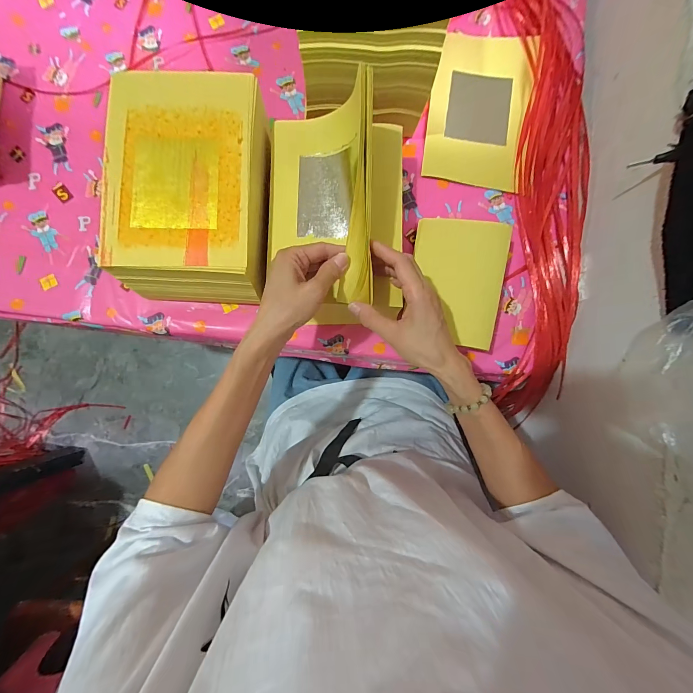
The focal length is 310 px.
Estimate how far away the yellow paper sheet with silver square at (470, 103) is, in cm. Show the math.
Endpoints: (490, 37), (466, 185)
Real size ≈ 22.3 cm
Size in the image = √((490 − 466)² + (185 − 37)²) = 150 px
Distance from the camera = focal length × real size ÷ size in the image = 310 × 22.3 ÷ 150 = 46.1 cm
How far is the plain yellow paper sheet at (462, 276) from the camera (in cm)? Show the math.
Endpoints: (462, 219), (462, 347)
Real size ≈ 16.9 cm
Size in the image = 347 − 219 = 128 px
Distance from the camera = focal length × real size ÷ size in the image = 310 × 16.9 ÷ 128 = 40.9 cm
